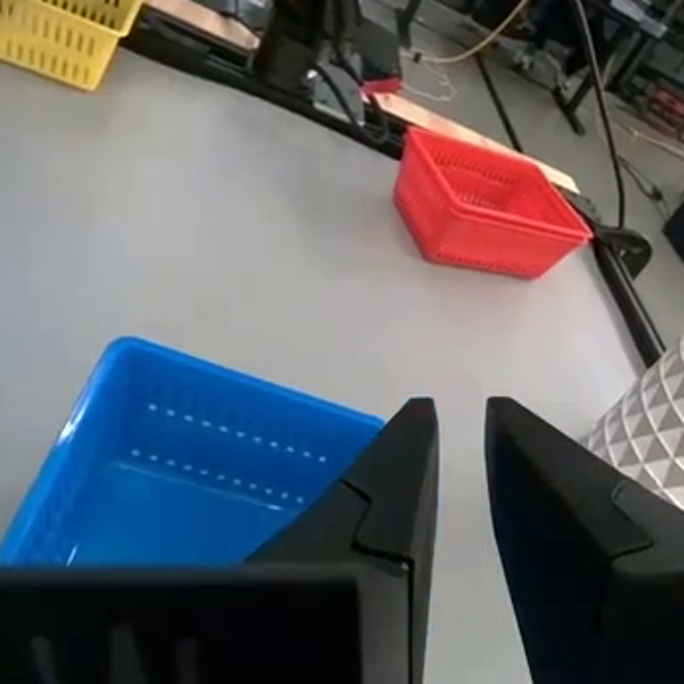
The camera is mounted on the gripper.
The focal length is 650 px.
Operator: Suppose someone pokes the red basket at column 490, row 219 so it slides right in the picture; does it go toward the centre or away from the centre of the frame?
Robot: away from the centre
Operator: Suppose a robot drags the blue basket at column 201, row 453 a little to the left. Relative to the image, is that away from the centre or toward the centre?
Robot: away from the centre
